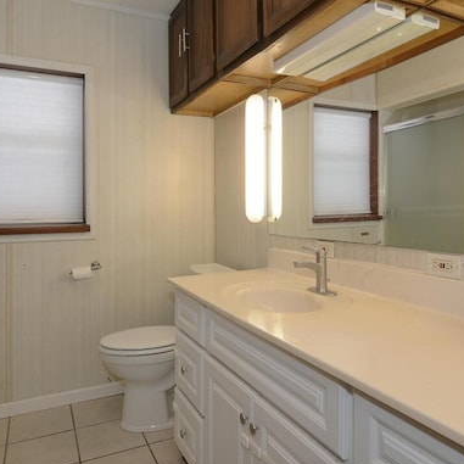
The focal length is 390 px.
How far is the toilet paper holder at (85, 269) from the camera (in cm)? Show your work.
Endpoints: (70, 276), (102, 265)
True span ~ 20.7 cm
Span in the image = sqrt((102 - 70)**2 + (276 - 265)**2) = 34 px
Distance from the camera = focal length * true span / span in the image = 390 * 20.7 / 34 = 237.4 cm
